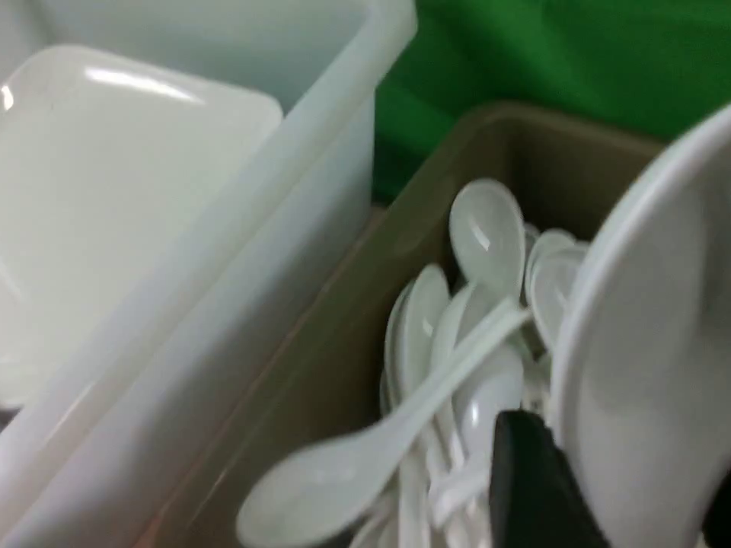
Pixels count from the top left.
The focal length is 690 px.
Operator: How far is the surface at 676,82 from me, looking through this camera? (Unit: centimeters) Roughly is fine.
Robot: It's about 31cm away.
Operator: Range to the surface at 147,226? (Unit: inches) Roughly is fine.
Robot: The camera is 16in from the surface at 147,226.
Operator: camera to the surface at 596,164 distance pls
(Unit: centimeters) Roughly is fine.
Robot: Roughly 34cm from the viewpoint.
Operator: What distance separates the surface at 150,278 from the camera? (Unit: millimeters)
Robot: Roughly 277mm.
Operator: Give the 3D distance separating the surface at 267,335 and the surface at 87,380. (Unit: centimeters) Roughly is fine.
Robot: About 12cm, straight-line.
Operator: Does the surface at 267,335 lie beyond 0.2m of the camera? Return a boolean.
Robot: true
